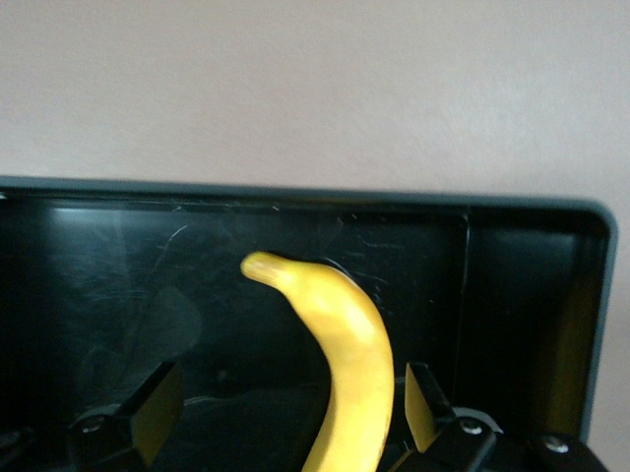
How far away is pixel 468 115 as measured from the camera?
0.755ft

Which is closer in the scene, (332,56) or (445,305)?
(332,56)

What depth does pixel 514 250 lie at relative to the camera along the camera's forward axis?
0.720ft

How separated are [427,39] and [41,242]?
0.846 ft

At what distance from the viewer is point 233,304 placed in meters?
0.236

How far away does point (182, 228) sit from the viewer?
22.8cm

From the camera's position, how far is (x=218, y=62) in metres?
0.218

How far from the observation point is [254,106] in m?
0.222

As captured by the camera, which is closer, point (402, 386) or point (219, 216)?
point (219, 216)

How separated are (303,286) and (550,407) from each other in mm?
155

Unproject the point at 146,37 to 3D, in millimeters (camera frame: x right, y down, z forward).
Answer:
(-98, -115, 214)

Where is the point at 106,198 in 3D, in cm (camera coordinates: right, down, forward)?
(-12.4, -2.5, 22.3)

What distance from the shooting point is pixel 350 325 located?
0.674 feet

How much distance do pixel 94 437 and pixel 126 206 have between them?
153mm

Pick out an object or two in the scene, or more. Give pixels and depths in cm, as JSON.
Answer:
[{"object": "banana", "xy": [345, 355], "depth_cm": 20.6}]

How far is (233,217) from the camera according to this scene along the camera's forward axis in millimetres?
229

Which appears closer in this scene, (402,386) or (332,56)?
(332,56)

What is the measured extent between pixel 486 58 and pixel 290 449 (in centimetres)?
27.5
